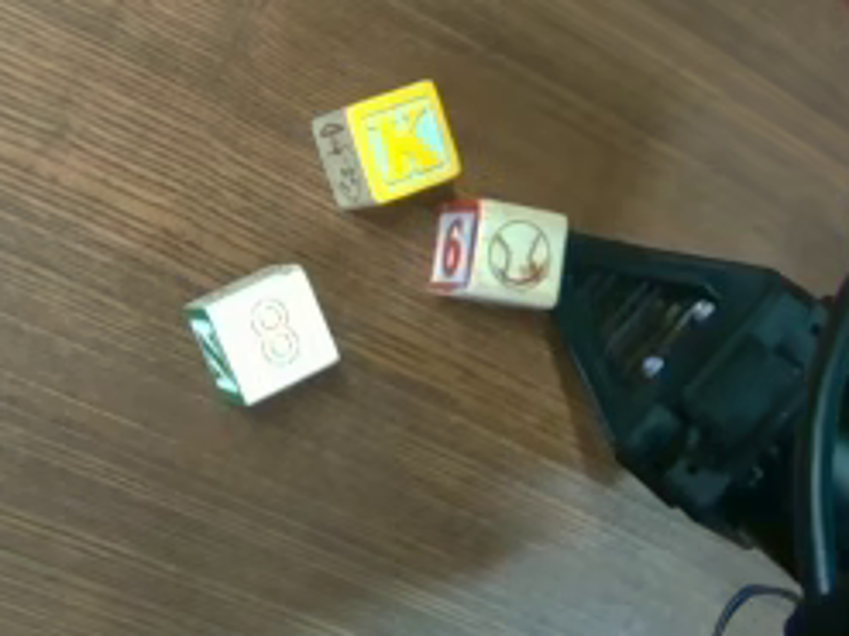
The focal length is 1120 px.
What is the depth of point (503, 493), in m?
0.36
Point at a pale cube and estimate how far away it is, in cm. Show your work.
Location: (259, 321)
Opposite edges: (206, 360), (319, 309)
Apparent size = sqrt((319 - 206)**2 + (360 - 309)**2) = 124 px
True size ~ 3.4 cm
Depth = focal length * true size / apparent size = 1120 * 3.4 / 124 = 30.7 cm
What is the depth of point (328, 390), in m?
0.34
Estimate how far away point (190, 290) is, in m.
0.33
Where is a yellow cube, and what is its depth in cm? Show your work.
Location: (390, 152)
Opposite edges: (327, 167), (448, 127)
Apparent size = sqrt((448 - 327)**2 + (167 - 127)**2) = 127 px
True size ~ 3.7 cm
Depth = focal length * true size / apparent size = 1120 * 3.7 / 127 = 32.6 cm
